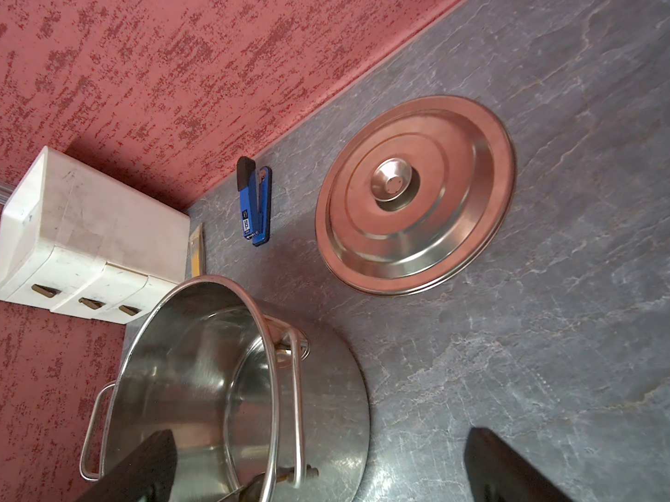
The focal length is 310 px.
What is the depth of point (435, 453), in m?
0.304
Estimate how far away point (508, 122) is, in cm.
35.4
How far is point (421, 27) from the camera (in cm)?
47.9
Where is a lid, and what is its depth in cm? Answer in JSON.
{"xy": [415, 197], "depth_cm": 37.8}
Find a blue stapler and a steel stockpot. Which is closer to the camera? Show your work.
Blue stapler: at (254, 181), depth ≈ 56.3 cm
Steel stockpot: at (239, 376), depth ≈ 47.6 cm
Depths: 47.6 < 56.3
Closer to the camera: steel stockpot
